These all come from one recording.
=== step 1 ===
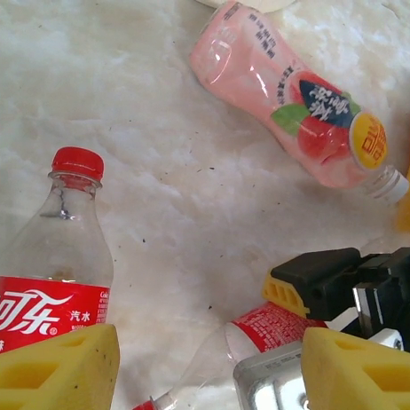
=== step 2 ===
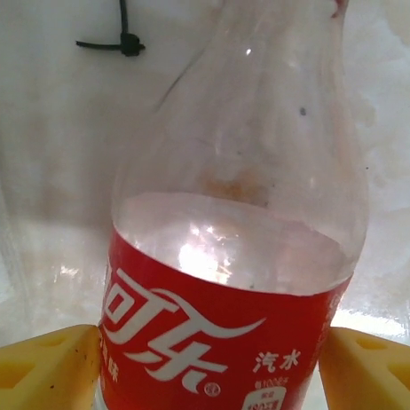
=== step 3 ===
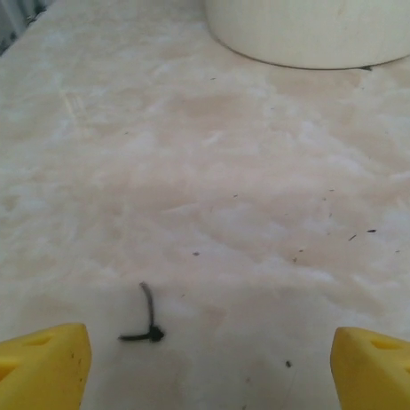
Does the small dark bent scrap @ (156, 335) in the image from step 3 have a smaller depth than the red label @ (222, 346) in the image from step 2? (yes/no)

no

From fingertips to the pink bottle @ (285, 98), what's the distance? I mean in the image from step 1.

approximately 22.2 cm

